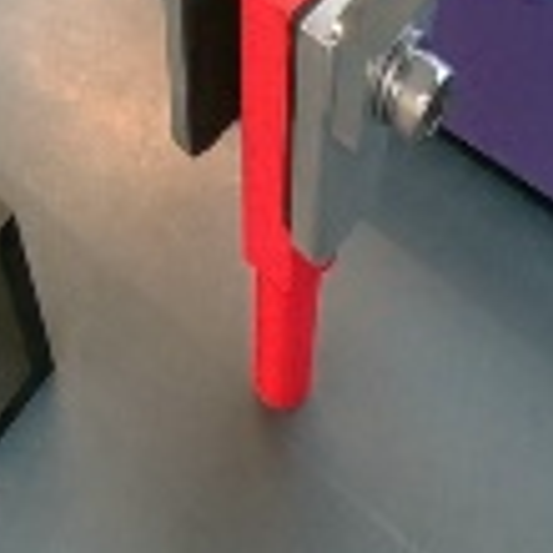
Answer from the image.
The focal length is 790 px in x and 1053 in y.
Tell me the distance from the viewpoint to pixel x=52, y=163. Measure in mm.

238 mm

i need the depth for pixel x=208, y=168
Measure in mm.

239 mm

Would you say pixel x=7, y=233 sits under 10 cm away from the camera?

No

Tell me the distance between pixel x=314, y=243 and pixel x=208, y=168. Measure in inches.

3.9 in

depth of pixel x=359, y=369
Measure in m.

0.211 m

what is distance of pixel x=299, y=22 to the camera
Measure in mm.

129 mm

